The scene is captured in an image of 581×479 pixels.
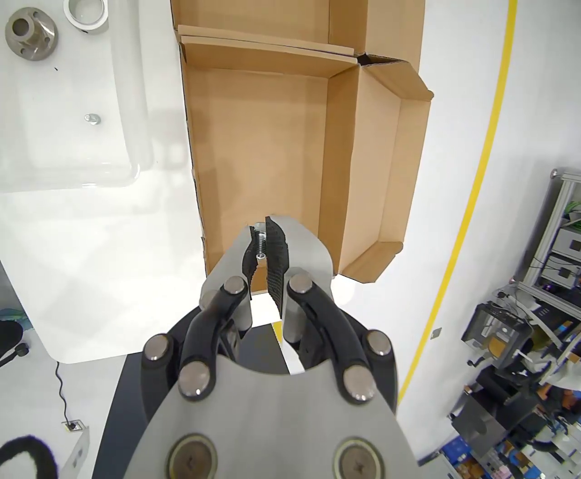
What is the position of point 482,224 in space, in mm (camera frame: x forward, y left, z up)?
(1649, -1676, 70)

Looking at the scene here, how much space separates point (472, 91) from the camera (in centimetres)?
118.2

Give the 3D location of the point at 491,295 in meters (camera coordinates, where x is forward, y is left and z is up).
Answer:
(2.124, -2.285, -0.663)

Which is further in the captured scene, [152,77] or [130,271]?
[130,271]

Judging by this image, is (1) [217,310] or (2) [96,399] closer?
(1) [217,310]

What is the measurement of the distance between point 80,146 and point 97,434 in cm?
196.2

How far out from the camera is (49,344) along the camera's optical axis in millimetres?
342

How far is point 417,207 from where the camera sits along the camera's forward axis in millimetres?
1389

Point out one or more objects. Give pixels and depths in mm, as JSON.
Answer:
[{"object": "small threaded bolt", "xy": [260, 244], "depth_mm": 126}]

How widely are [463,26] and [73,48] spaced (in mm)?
1752

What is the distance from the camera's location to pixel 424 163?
1283 millimetres

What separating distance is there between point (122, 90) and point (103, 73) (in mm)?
26

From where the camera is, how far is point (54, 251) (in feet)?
0.982

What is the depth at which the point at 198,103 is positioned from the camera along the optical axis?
0.284 m

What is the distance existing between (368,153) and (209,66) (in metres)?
0.257

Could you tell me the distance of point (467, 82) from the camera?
1153mm

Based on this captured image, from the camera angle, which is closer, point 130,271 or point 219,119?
point 219,119

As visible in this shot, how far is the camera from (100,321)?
1.162ft
